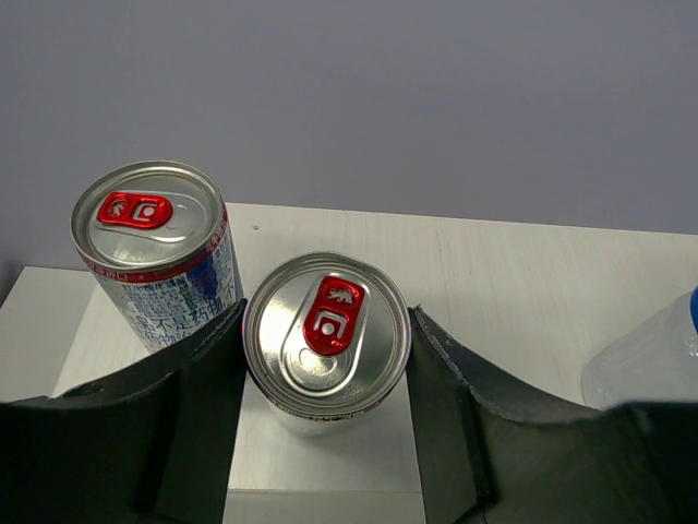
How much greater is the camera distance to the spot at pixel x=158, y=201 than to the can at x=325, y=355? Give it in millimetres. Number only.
25

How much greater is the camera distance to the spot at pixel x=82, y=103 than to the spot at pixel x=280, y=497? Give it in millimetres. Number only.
190

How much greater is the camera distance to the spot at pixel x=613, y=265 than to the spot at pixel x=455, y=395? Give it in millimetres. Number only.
254

